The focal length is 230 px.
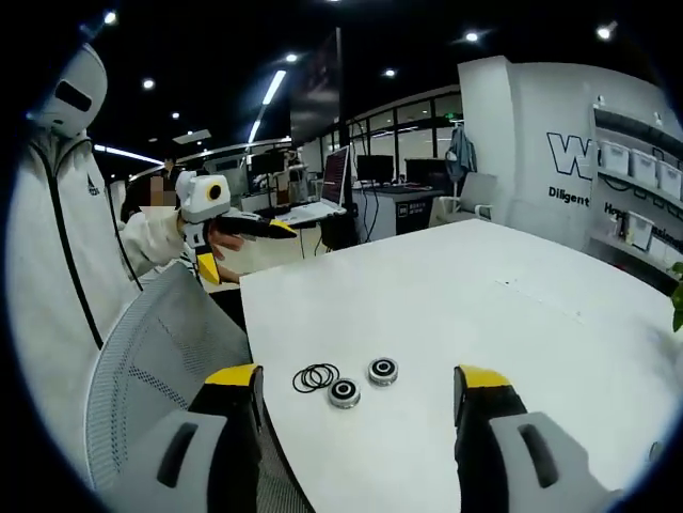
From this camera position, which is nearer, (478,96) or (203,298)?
(203,298)

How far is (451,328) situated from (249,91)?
14.148 ft

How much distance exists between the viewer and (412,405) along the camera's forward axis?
9.45 inches

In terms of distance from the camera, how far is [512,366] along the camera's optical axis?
10.18 inches

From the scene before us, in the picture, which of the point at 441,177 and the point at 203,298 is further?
the point at 441,177

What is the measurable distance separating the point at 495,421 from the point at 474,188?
8.361 ft

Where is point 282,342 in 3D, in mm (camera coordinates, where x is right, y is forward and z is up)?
(-122, 372, -143)

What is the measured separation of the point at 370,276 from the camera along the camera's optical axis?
0.58 m

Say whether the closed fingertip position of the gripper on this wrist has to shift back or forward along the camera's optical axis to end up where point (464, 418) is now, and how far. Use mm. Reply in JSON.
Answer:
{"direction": "back", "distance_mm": 33}

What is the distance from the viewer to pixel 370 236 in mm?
2629

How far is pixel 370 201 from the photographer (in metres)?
2.48

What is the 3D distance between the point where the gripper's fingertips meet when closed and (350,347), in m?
0.24

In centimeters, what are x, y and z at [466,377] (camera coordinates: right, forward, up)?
(7.4, 11.7, -7.4)

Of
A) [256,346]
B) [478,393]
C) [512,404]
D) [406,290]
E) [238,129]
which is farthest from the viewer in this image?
[238,129]

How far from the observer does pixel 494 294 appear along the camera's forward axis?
1.464 feet

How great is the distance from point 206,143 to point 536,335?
5956mm

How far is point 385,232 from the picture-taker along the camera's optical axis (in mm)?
2445

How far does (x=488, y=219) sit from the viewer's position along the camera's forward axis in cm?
192.2

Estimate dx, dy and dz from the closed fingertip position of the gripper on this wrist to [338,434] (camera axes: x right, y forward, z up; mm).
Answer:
(-18, 86, -142)

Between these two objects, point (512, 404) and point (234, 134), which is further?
point (234, 134)

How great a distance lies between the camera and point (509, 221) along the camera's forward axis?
42.51 inches

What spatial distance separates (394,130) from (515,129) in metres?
2.71

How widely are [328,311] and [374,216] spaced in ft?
7.10

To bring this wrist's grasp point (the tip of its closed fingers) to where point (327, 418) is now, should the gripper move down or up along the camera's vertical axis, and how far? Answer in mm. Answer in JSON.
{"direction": "down", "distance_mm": 134}

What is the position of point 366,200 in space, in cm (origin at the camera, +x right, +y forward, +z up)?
(17.9, 252.7, 71.1)

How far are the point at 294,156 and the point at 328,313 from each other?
424.1 cm

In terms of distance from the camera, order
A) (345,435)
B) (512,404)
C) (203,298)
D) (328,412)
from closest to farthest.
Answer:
(512,404)
(345,435)
(328,412)
(203,298)
